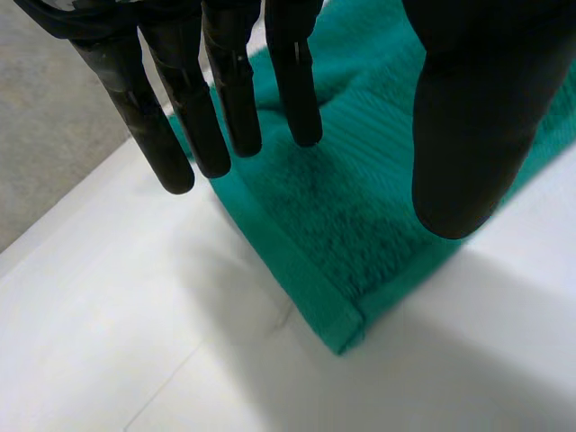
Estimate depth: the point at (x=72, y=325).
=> approximately 0.248 m
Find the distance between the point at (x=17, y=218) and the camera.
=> approximately 0.560 m
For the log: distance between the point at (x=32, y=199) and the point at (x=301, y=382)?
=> approximately 0.611 m
